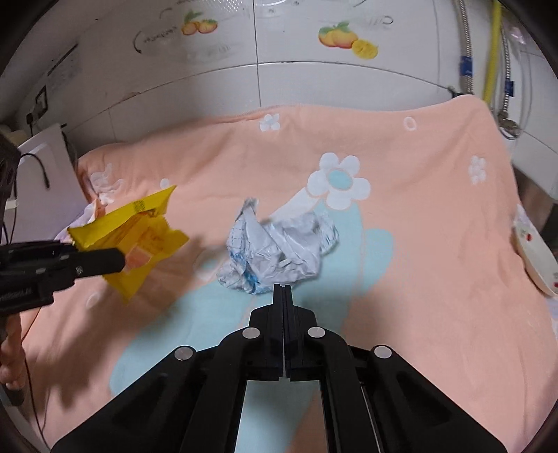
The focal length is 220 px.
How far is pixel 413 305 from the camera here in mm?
182

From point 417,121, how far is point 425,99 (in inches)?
2.44

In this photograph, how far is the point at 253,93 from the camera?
29.1cm

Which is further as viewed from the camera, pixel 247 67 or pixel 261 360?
pixel 247 67

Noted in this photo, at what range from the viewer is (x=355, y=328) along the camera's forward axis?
175 mm

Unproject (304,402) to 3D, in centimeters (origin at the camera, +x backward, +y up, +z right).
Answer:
(-12.8, -12.7, 2.1)

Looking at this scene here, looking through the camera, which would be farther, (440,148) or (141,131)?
(141,131)

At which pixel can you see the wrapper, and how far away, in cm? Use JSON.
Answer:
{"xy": [133, 237], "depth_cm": 14.4}

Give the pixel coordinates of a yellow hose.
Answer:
(491,52)

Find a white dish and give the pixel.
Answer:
[533,258]

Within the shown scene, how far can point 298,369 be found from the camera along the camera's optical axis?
6.4 cm

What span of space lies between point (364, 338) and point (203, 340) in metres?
0.147

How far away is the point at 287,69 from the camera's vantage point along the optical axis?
0.262 metres

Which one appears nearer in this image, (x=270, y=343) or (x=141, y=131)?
(x=270, y=343)

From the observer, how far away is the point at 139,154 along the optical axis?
0.327 metres

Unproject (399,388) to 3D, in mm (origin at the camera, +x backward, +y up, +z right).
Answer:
(-46, -46, 37)

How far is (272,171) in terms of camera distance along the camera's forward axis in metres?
0.328

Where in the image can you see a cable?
[46, 179]

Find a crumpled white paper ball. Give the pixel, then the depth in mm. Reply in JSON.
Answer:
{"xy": [279, 250], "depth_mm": 202}

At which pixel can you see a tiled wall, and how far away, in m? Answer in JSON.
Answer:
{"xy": [313, 80], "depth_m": 0.272}

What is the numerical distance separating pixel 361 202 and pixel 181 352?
0.318m

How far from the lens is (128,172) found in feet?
1.136

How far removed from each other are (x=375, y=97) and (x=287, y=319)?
0.364m
